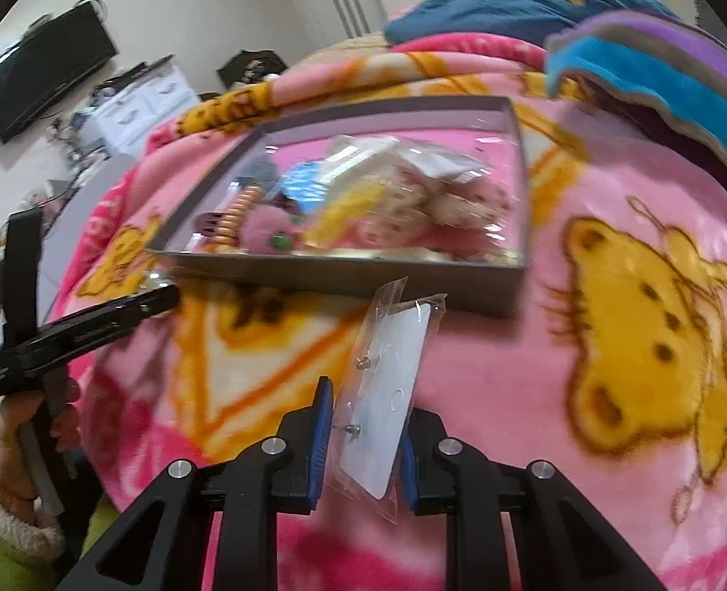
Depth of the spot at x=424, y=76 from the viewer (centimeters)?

roughly 36.9cm

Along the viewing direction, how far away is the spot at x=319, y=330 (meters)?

roughly 0.176m

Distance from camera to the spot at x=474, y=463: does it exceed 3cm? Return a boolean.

true

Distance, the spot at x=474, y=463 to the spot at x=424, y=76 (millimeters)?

roughly 480mm

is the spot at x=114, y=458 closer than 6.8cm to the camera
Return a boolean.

false

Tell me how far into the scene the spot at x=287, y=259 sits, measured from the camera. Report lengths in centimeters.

roughly 16.5cm

